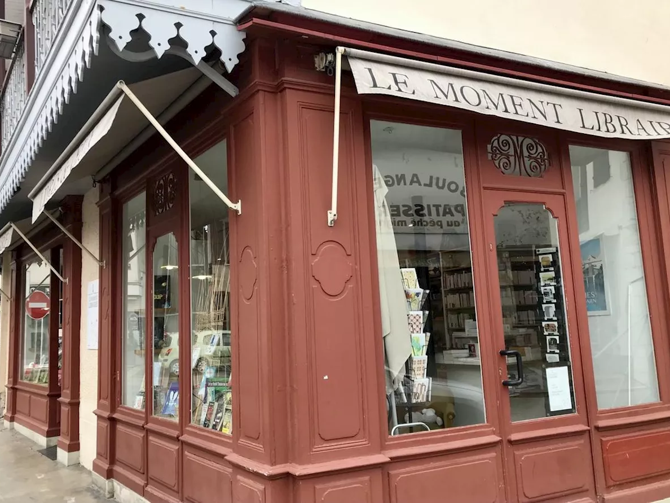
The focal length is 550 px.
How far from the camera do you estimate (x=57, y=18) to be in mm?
4602

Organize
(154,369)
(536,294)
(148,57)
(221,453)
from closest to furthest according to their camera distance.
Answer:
(148,57)
(221,453)
(536,294)
(154,369)

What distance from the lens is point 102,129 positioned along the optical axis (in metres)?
3.80

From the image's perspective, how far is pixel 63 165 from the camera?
471 cm

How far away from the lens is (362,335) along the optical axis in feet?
12.3

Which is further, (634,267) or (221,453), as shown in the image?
(634,267)

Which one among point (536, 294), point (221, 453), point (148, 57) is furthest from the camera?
point (536, 294)

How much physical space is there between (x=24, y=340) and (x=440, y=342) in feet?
32.2

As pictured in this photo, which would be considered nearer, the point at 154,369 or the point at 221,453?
the point at 221,453

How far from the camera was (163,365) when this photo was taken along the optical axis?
5555 millimetres

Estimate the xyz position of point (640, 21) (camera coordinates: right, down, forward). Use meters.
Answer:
(3.18, -2.39, 5.76)

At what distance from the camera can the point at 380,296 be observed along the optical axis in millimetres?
4035

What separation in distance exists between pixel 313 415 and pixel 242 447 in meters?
0.66

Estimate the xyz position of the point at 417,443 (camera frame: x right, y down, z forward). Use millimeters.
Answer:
(581, 1348, 3896)

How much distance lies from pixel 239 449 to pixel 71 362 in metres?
5.08

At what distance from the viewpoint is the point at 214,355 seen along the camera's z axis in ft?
15.4

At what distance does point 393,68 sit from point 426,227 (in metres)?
1.35

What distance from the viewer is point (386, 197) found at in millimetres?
4320

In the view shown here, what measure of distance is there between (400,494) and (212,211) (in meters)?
2.73

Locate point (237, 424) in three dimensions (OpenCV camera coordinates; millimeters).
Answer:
(-692, 1223, 3916)

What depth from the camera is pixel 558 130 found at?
5031 mm

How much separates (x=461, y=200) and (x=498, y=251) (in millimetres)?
523

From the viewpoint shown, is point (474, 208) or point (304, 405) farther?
point (474, 208)
